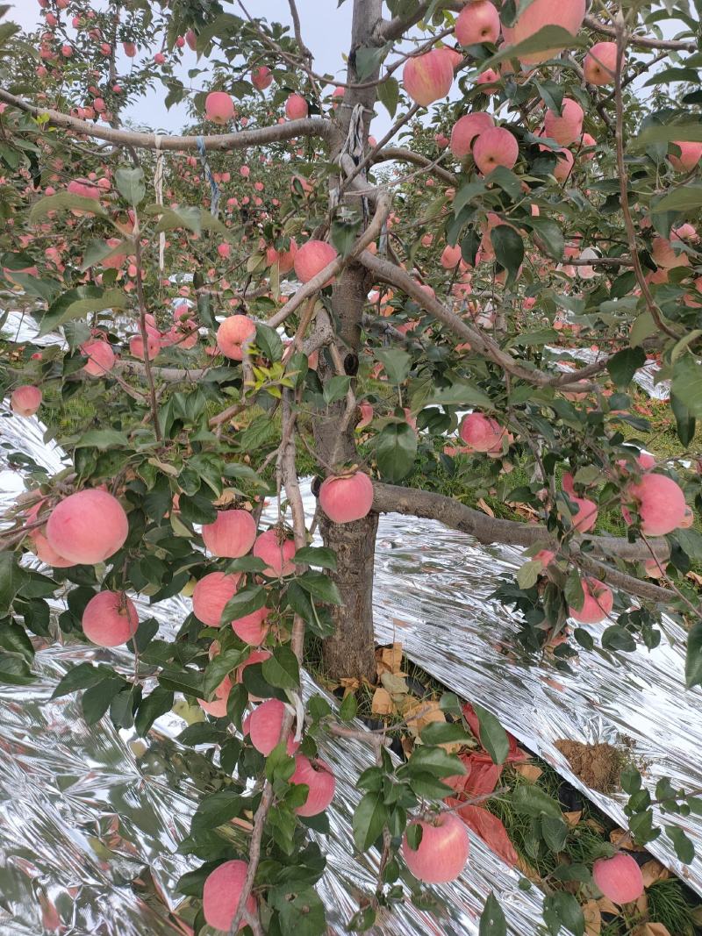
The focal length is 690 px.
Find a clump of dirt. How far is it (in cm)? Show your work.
Position in the image: (593, 764)
Opposite edges: (556, 741), (619, 782)
Apparent size = √((619 − 556)² + (782 − 741)²) = 75 px
True size ≈ 16.0 cm
Distance = focal length × true size / apparent size = 690 × 16.0 / 75 = 147.2 cm
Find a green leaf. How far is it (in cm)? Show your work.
Position in the image: (80, 305)
Opposite edges: (39, 323), (123, 290)
Apparent size = √((123 − 39)² + (323 − 290)²) = 90 px
True size ≈ 8.1 cm
Distance = focal length × true size / apparent size = 690 × 8.1 / 90 = 62.1 cm
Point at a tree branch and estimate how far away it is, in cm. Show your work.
Position in the image: (496, 526)
Opposite edges: (376, 498), (668, 557)
Apparent size = √((668 − 376)² + (557 − 498)²) = 298 px
True size ≈ 57.2 cm
Distance = focal length × true size / apparent size = 690 × 57.2 / 298 = 132.4 cm
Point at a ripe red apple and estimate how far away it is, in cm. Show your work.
Position in the image: (87, 526)
Opposite edges: (46, 537), (126, 517)
Apparent size = √((126 − 46)² + (537 − 517)²) = 82 px
True size ≈ 7.5 cm
Distance = focal length × true size / apparent size = 690 × 7.5 / 82 = 63.1 cm
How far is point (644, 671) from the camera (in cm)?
173.0
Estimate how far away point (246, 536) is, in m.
0.753
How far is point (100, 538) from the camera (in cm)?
62.9
